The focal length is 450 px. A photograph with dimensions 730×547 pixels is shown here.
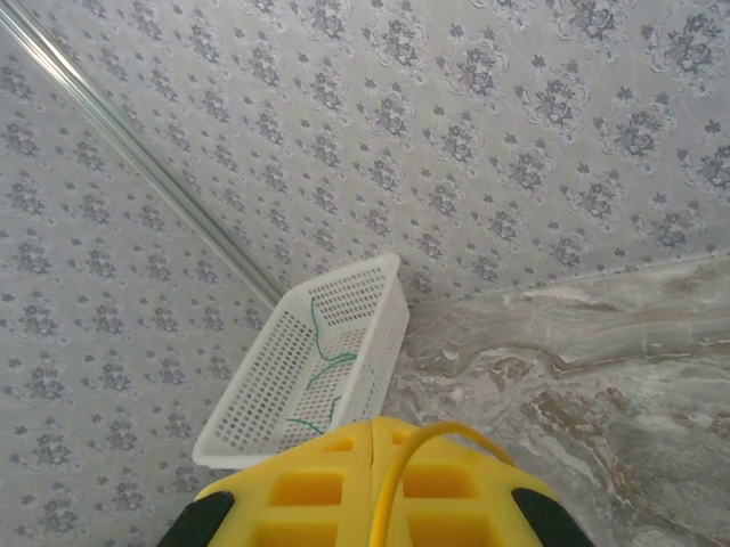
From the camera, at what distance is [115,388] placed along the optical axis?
659 millimetres

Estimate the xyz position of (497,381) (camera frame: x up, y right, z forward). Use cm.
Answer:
(-12.8, 15.7, 53.2)

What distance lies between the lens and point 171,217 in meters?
0.776

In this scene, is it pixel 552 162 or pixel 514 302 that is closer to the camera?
pixel 552 162

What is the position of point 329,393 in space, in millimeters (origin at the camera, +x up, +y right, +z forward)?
(-187, -59, 696)

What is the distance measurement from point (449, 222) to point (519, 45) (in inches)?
9.56

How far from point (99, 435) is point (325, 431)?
0.324 meters

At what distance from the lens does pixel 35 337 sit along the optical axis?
1.966 feet

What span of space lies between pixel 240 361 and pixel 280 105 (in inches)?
18.44

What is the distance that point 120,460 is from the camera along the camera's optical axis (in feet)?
2.116

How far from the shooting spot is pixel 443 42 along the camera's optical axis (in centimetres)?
45.5

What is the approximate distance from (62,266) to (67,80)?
0.950 ft

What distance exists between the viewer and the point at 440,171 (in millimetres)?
564

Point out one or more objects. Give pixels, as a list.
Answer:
- yellow cable [451,426]

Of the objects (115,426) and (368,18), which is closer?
(368,18)

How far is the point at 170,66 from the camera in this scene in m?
0.613

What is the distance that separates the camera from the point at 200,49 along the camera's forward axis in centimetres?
57.4

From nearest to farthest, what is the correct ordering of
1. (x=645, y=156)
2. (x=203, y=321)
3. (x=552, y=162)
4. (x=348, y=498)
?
1. (x=348, y=498)
2. (x=645, y=156)
3. (x=552, y=162)
4. (x=203, y=321)
